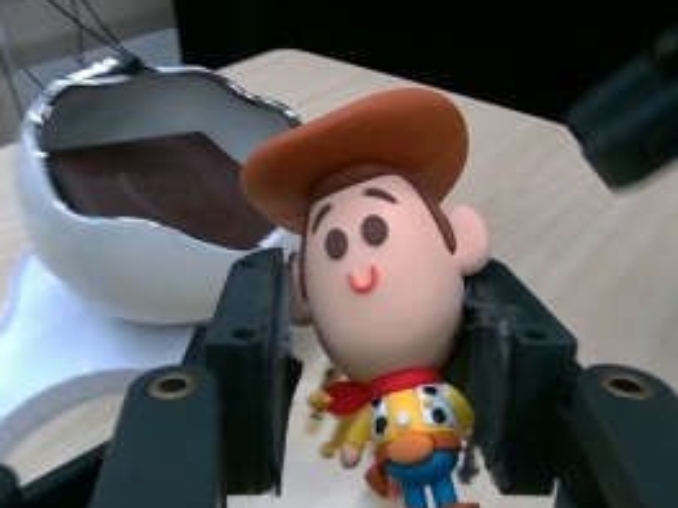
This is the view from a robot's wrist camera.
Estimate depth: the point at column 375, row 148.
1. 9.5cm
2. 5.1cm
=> 1
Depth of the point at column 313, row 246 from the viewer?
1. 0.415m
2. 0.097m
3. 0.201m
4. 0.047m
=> 2
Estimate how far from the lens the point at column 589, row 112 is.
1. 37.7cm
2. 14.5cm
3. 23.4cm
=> 3
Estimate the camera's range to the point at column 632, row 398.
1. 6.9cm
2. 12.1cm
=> 1
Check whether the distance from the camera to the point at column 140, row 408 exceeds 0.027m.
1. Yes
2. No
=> 1
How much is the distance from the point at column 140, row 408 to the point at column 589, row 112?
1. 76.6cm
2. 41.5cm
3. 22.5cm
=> 3
